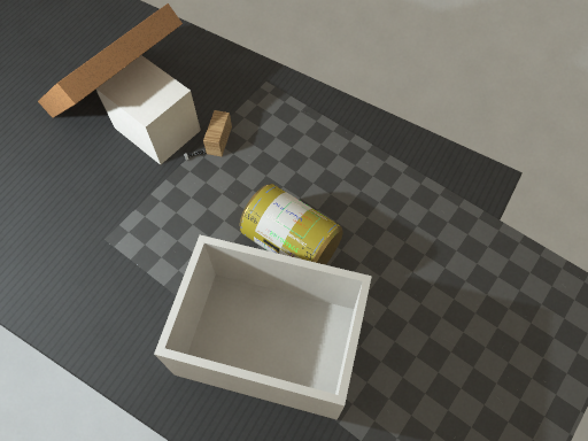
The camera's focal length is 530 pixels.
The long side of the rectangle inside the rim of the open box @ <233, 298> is 176 millimeters.
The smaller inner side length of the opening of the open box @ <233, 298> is 119 millimeters.
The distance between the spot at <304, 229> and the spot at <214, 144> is 201 millimeters.
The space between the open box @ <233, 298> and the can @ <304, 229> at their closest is 9 millimeters.
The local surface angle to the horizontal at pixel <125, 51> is 44°.
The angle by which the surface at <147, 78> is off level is 0°.
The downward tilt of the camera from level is 63°.
